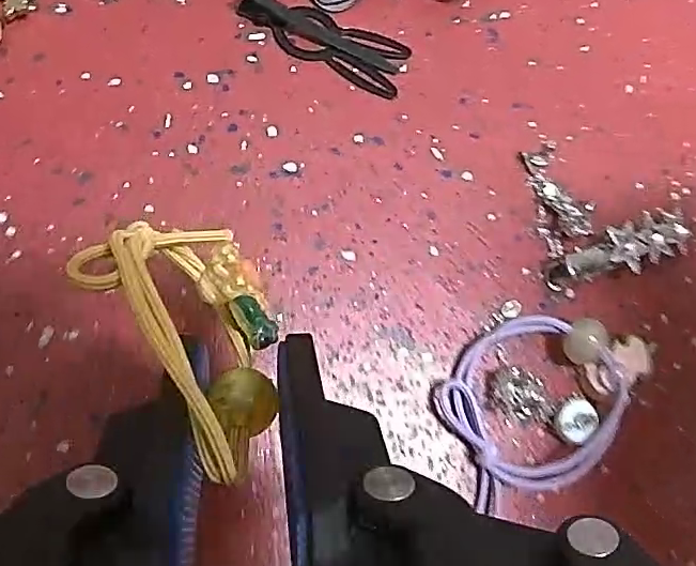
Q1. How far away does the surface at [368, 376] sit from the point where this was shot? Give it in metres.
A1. The surface at [368, 376] sits about 0.176 m away.

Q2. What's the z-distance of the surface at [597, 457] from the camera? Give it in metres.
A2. 0.178 m or so.

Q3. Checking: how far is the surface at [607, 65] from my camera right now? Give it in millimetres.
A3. Somewhere near 225 mm.

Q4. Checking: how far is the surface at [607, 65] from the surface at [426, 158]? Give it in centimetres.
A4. It comes to 9.0 cm.

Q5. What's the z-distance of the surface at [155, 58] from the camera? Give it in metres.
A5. Its depth is about 0.182 m.

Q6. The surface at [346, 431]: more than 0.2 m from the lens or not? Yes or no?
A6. No

